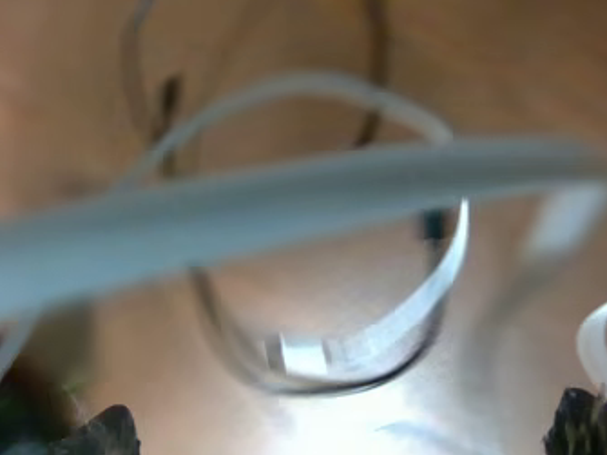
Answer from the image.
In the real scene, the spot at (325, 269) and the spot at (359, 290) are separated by 3 centimetres, point to point.
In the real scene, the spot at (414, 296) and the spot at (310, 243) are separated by 8 centimetres, point to point.
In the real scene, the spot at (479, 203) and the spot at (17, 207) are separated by 40 centimetres, point to point.
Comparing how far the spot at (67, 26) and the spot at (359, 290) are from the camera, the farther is the spot at (67, 26).
